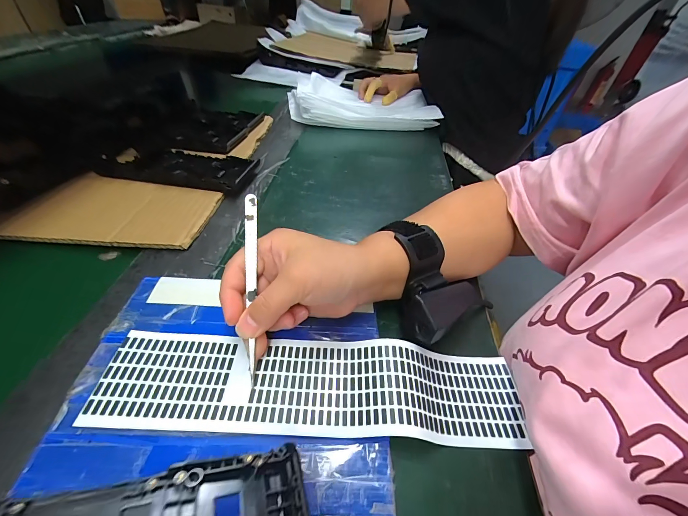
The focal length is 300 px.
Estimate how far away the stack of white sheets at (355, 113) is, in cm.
65.0
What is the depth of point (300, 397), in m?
0.198
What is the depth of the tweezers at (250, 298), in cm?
21.3
